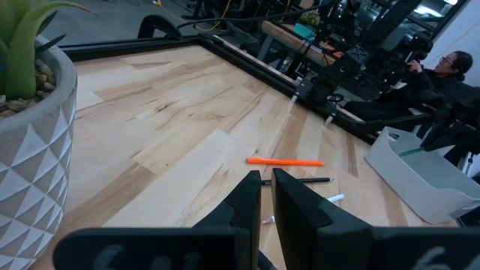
(1) How far are the tips of the gripper jaws from the orange pencil at (252, 160)?
Solution: 9.6 inches
(2) What's the left-right, up-down, front-back correction to get the jaws on the white faceted pot at (35, 130)?
Solution: left: 3.8 inches, up: 0.9 inches, back: 0.1 inches
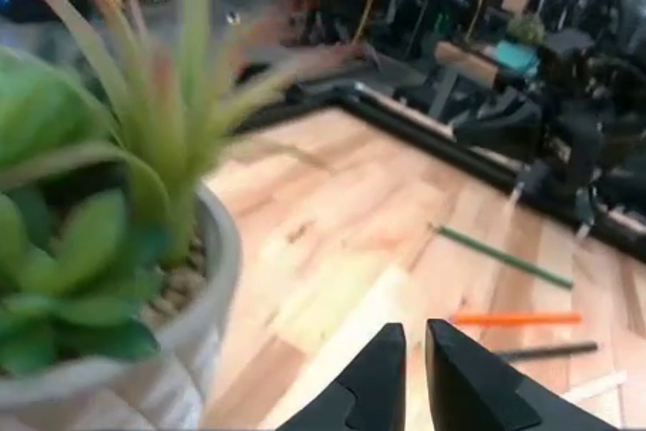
(3) How far are the tips of the gripper jaws from the orange pencil at (477, 320)?
Solution: 11.6 inches
(4) What's the left-right, up-down, front-back correction to get the jaws on the potted plant at (70, 298)?
Solution: left: 3.1 inches, up: 0.4 inches, forward: 0.0 inches
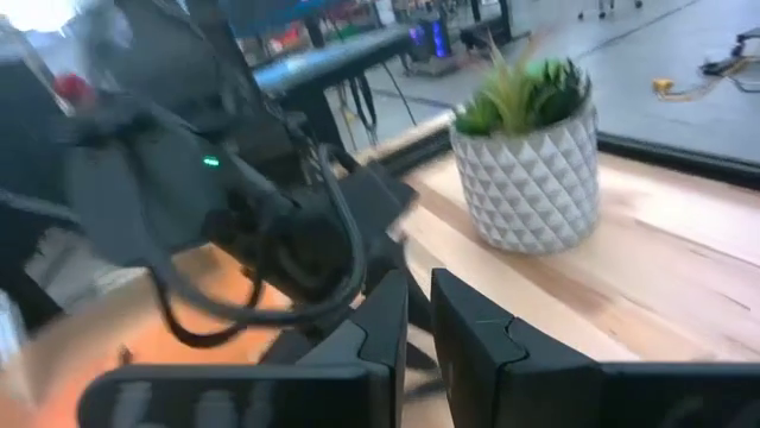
(5) How far are the tips of the gripper jaws from the patterned pot at (529, 172)?
Solution: 10.3 inches
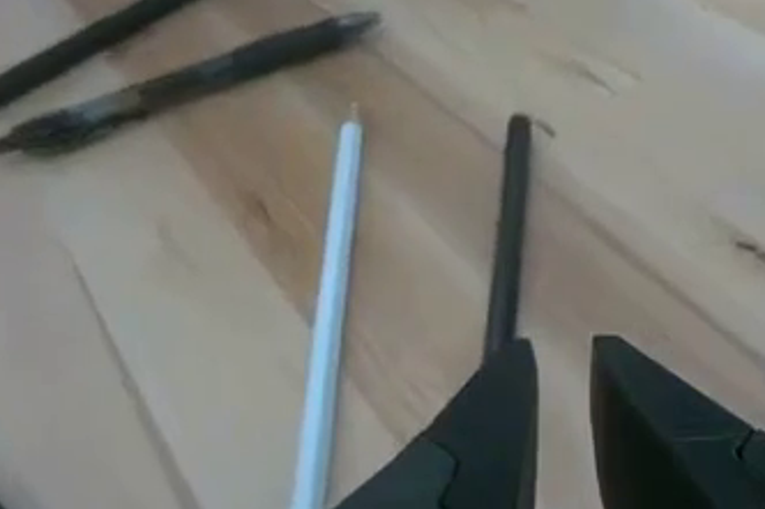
(6) How far are the tips of the gripper jaws from the slim black pen at (70, 127)?
Solution: 8.7 inches
